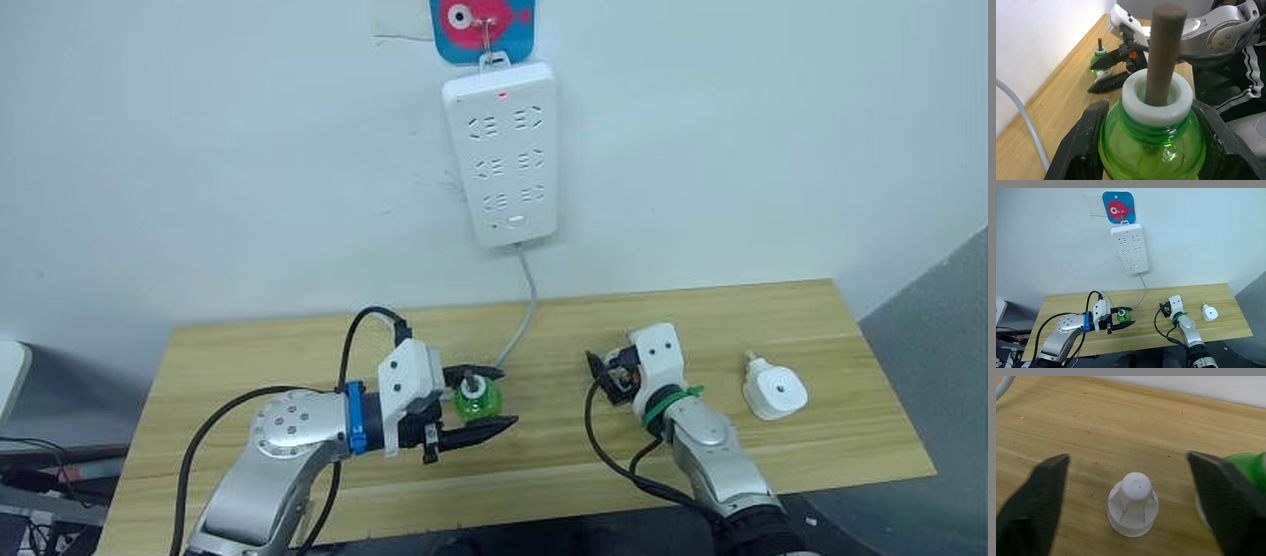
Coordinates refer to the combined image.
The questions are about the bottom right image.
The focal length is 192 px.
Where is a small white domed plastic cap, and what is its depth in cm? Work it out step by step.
Location: (1133, 504)
Edge pixels: (1107, 504), (1159, 504)
Size in the image = 1159 - 1107 = 52 px
Real size ≈ 2.6 cm
Depth = focal length · real size / size in the image = 192 · 2.6 / 52 = 9.6 cm
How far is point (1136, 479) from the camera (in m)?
0.09
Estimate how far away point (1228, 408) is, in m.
0.16
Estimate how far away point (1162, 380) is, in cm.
18.4
